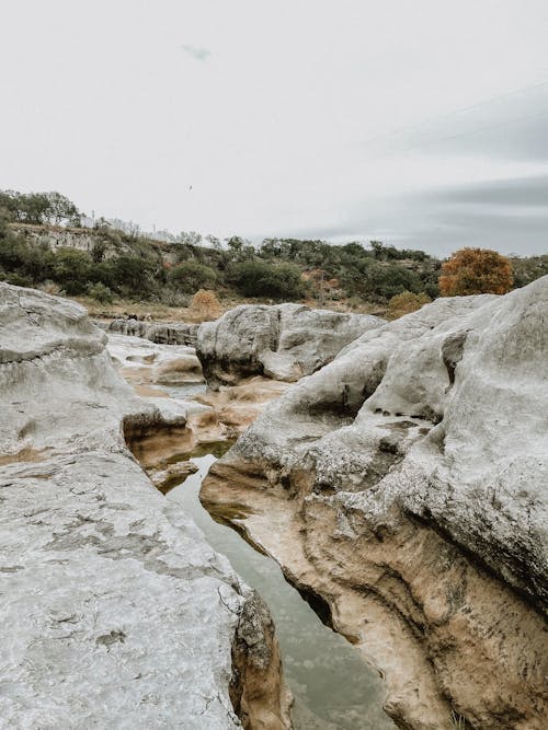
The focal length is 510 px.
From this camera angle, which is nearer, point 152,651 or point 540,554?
point 152,651

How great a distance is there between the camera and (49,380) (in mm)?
8172

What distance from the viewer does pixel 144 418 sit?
9.07 meters

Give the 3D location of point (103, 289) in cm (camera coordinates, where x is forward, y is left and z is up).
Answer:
(4269, 1438, 638)

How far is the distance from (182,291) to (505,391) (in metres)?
51.0

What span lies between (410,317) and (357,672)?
7.51 meters

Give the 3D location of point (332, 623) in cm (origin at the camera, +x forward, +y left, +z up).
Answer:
(505, -59, -258)

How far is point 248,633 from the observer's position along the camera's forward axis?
3.38 metres

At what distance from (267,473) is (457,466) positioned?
369 cm

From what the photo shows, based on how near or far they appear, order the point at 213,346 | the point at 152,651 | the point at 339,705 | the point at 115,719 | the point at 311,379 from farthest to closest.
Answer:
the point at 213,346 → the point at 311,379 → the point at 339,705 → the point at 152,651 → the point at 115,719

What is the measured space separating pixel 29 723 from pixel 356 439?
517 cm

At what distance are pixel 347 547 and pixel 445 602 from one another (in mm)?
1468

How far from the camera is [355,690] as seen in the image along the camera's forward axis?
4176mm

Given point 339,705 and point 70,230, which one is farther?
point 70,230

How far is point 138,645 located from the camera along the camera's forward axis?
110 inches

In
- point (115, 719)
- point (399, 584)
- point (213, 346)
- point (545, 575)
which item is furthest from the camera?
point (213, 346)

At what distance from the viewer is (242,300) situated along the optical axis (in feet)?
175

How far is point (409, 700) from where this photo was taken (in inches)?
157

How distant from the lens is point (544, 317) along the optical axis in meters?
4.84

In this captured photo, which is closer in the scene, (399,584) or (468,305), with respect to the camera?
(399,584)

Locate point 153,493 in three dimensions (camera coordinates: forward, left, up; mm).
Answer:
(5172, 1227, -1311)

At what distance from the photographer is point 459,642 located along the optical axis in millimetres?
4051

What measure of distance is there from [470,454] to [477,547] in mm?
887
